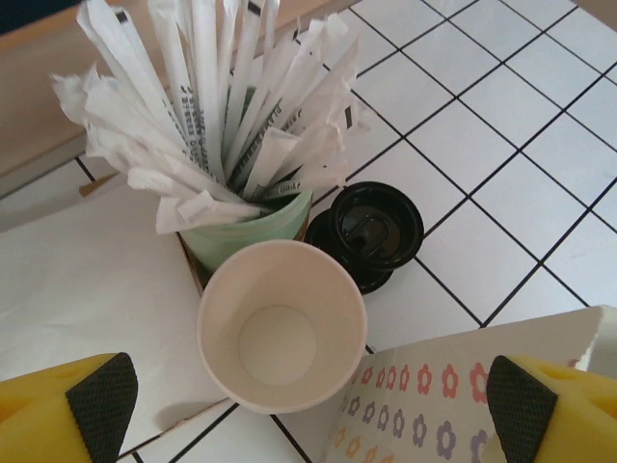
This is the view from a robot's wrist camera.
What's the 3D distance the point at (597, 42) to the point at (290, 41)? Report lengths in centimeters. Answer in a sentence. The point at (290, 41) lies at a distance from the point at (597, 42) of about 56.3 centimeters.
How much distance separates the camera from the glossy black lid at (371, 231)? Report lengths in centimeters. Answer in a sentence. The z-distance from the camera to the glossy black lid at (371, 231) is 36.6 centimeters.
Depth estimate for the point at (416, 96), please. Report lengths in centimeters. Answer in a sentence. Relative to the camera, the point at (416, 96) sits at a depth of 47.0 centimeters.
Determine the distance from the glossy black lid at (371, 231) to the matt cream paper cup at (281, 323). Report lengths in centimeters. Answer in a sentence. As the crow flies, the glossy black lid at (371, 231) to the matt cream paper cup at (281, 323) is 12.9 centimeters.
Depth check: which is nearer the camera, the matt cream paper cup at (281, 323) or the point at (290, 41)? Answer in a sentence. Comparing the matt cream paper cup at (281, 323) with the point at (290, 41), the nearer to the camera is the point at (290, 41).
